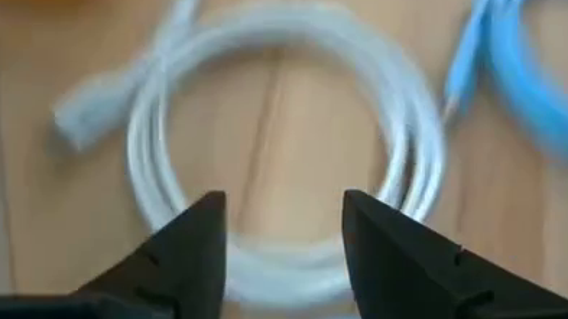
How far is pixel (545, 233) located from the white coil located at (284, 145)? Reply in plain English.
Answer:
The direct distance between pixel (545, 233) and the white coil located at (284, 145) works out to 12.9 cm.
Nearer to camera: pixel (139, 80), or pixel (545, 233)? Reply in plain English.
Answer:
Weighing pixel (139, 80) against pixel (545, 233) for camera distance, the nearer is pixel (139, 80).
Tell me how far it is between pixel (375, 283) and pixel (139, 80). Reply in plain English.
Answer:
The vector from pixel (375, 283) to pixel (139, 80) has a length of 14.7 cm.
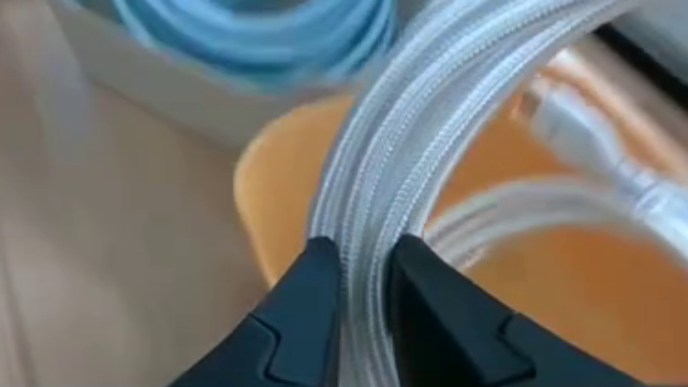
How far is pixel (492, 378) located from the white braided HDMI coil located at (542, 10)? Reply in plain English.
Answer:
The direct distance between pixel (492, 378) and the white braided HDMI coil located at (542, 10) works out to 6.0 cm.
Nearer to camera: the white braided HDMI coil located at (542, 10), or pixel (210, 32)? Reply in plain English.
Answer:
Weighing the white braided HDMI coil located at (542, 10) against pixel (210, 32) for camera distance, the nearer is the white braided HDMI coil located at (542, 10).
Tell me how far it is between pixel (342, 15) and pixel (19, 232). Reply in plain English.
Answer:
The vector from pixel (342, 15) to pixel (19, 232) has a length of 18.0 cm.
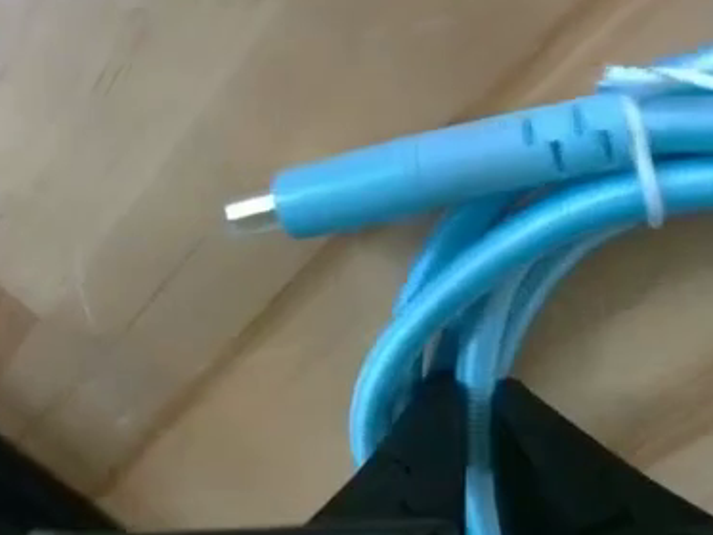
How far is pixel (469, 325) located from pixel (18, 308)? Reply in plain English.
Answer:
The direct distance between pixel (469, 325) and pixel (18, 308) works out to 9.5 cm.
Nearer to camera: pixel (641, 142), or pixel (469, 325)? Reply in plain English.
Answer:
Weighing pixel (641, 142) against pixel (469, 325) for camera distance, the nearer is pixel (641, 142).
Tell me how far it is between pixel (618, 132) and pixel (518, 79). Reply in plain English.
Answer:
The vector from pixel (618, 132) to pixel (518, 79) has a length of 2.3 cm.
